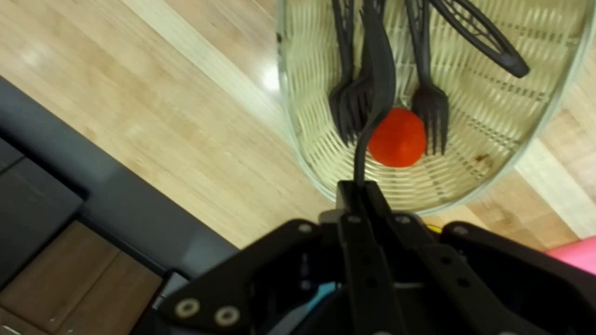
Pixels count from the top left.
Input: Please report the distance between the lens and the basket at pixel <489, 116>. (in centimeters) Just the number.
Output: 23.1
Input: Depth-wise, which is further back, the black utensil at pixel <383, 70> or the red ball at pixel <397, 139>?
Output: red ball
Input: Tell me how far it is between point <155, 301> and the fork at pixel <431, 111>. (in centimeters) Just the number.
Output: 238.7
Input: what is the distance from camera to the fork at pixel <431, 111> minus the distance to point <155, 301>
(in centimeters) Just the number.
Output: -195.5
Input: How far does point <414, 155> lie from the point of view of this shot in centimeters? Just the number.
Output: 25.3
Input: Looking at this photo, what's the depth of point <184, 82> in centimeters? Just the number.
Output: 31.4
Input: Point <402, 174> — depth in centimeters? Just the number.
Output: 27.5
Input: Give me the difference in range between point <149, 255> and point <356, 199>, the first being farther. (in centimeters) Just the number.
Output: 227.6
